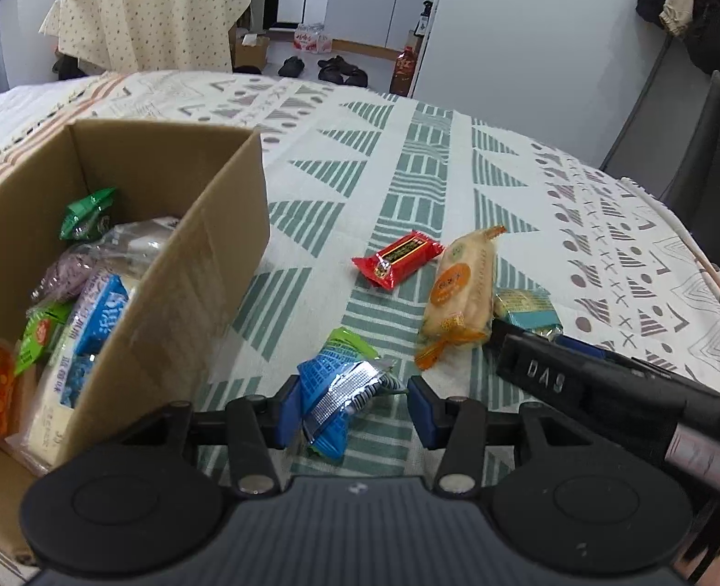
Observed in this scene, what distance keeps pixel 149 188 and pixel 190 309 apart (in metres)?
0.117

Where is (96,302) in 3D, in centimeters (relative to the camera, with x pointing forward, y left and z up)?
(12.8, 12.5, -0.4)

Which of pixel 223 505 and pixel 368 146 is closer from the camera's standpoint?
pixel 223 505

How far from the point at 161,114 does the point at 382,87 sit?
1562 mm

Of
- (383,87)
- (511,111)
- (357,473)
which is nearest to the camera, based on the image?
(357,473)

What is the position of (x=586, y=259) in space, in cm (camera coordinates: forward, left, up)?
(27.9, -22.0, 3.3)

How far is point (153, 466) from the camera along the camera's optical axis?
56mm

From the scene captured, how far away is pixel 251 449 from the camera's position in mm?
70

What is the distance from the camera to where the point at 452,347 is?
0.648ft

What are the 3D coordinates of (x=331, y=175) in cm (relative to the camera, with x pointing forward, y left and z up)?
(29.6, 2.5, 10.6)

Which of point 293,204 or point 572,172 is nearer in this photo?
point 293,204

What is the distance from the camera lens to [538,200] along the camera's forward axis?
32.5 centimetres

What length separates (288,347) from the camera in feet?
0.598

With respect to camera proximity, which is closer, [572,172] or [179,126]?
[179,126]

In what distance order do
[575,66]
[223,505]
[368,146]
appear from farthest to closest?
[575,66] > [368,146] > [223,505]

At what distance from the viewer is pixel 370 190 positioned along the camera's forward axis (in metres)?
0.290

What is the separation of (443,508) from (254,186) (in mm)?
154

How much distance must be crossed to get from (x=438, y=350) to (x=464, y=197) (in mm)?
177

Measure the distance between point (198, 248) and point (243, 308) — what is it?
0.273 feet

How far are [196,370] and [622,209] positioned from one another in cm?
50.7

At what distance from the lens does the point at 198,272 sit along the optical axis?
0.383 feet

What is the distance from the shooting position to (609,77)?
2.902 ft

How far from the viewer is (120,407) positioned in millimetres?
75
